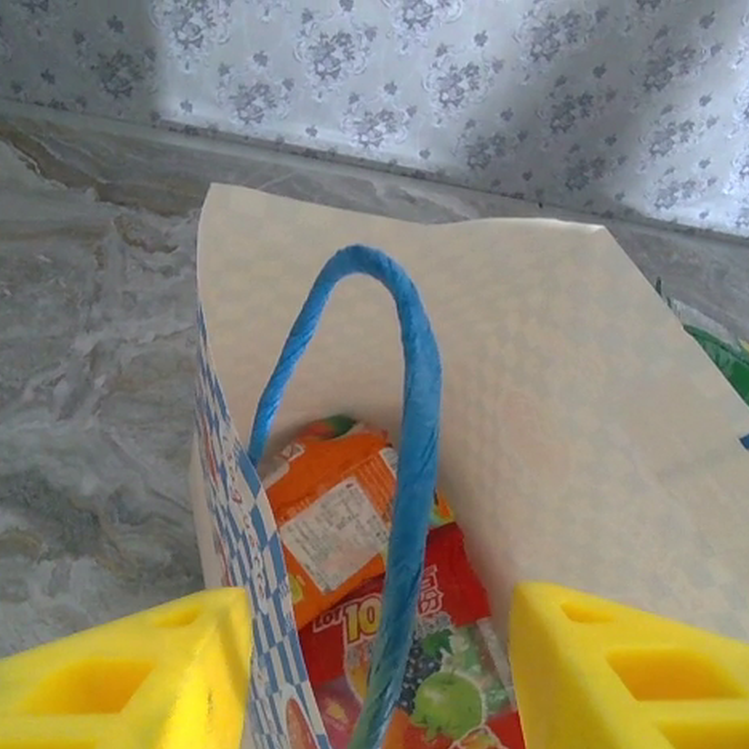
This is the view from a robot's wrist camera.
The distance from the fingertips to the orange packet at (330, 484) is 30 cm.
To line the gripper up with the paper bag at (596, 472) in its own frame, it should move 11 cm to the right and 10 cm down.
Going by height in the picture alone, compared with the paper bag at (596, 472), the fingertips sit lower.
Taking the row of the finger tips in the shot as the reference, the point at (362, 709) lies below it.
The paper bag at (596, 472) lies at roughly 30 cm from the camera.
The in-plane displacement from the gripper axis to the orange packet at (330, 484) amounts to 3 cm to the left and 15 cm down.
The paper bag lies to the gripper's right.
